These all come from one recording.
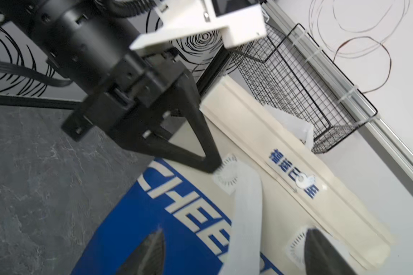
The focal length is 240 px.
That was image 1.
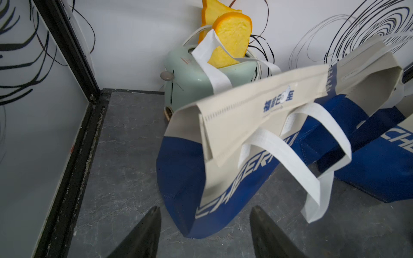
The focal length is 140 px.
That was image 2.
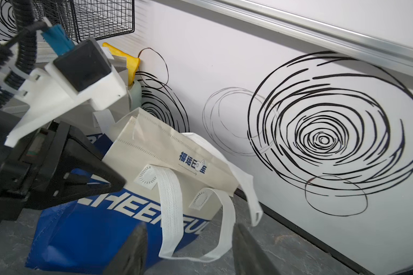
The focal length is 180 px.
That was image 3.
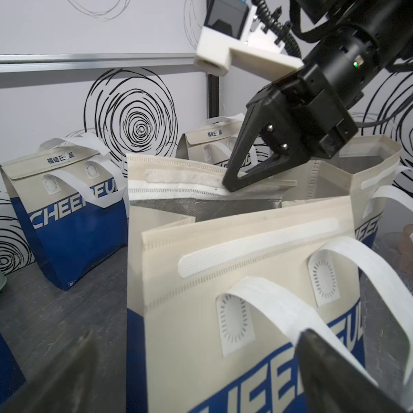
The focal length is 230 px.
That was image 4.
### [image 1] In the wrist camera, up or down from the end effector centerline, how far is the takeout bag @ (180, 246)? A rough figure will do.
Shift 11 centimetres down to line up.

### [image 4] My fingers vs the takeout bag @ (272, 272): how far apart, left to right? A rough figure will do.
Close to 5 centimetres to the right.

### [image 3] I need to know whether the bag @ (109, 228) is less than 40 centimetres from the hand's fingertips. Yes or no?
Yes.

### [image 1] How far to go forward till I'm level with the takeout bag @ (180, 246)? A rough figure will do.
Around 7 centimetres forward.

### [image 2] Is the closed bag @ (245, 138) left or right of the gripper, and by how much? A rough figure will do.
Roughly 3 centimetres to the right.

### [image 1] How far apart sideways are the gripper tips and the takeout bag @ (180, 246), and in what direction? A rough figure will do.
Around 5 centimetres to the left.

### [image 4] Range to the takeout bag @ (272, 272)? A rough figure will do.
Depth: 15 centimetres.

